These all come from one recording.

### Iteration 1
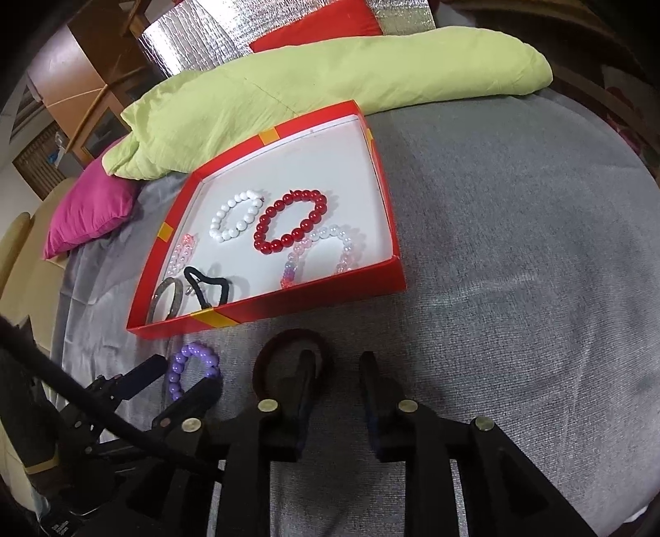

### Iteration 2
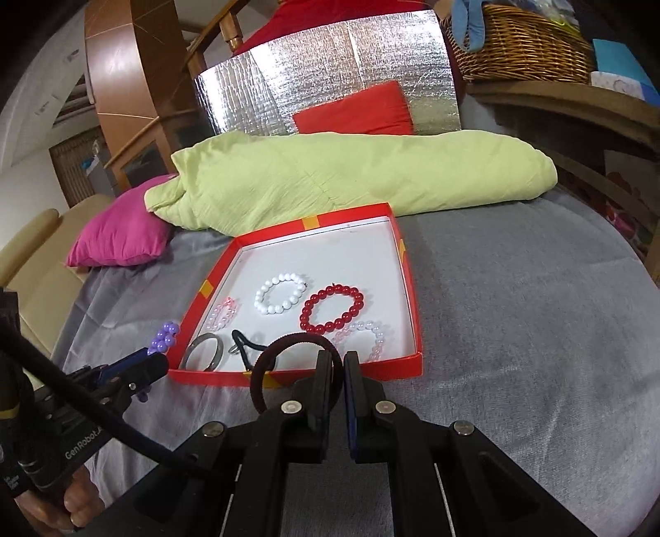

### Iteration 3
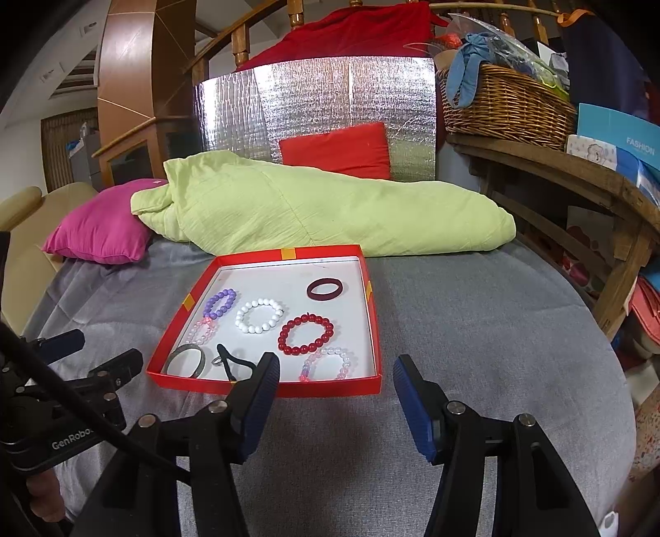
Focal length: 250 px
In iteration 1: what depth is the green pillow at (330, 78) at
approx. 25.7 cm
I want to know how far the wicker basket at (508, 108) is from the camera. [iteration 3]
approx. 40.9 cm
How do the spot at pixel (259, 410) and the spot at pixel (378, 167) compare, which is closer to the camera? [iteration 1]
the spot at pixel (259, 410)
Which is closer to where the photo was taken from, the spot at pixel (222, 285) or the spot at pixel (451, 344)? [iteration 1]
the spot at pixel (451, 344)
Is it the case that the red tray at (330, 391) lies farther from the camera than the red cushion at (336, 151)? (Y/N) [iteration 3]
N
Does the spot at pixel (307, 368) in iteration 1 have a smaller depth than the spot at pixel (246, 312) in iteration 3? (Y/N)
Y
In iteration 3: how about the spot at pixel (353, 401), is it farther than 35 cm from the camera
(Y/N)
N
